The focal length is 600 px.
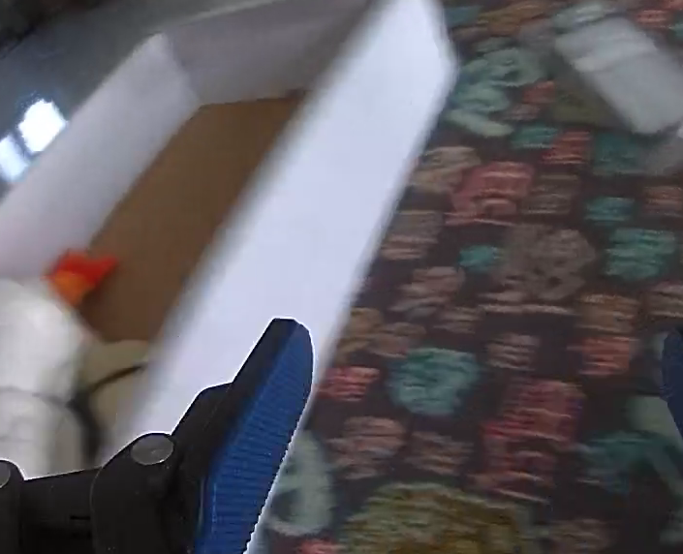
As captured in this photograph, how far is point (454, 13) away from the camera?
1.738ft

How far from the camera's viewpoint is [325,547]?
26.6 cm

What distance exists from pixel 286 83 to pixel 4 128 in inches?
117.97

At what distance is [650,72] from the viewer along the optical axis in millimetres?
354

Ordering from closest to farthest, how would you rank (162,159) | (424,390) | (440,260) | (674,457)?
(674,457) → (424,390) → (440,260) → (162,159)

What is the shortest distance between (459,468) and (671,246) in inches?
6.31

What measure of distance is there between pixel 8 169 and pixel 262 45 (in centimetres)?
242.6

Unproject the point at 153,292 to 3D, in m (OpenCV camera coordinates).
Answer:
(-0.140, 0.015, 0.431)

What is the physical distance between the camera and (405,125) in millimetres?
395

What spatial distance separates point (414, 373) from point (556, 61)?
27.5 cm

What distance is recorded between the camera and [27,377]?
270 millimetres

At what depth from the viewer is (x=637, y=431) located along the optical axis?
23.5 cm

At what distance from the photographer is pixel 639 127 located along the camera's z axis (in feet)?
1.099

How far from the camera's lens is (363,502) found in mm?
274

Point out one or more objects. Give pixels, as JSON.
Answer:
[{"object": "clear plastic pack", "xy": [636, 84]}]

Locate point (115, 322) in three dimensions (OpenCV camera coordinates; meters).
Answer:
(-0.170, 0.038, 0.426)

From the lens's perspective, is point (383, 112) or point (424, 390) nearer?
point (424, 390)

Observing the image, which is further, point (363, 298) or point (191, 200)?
point (191, 200)
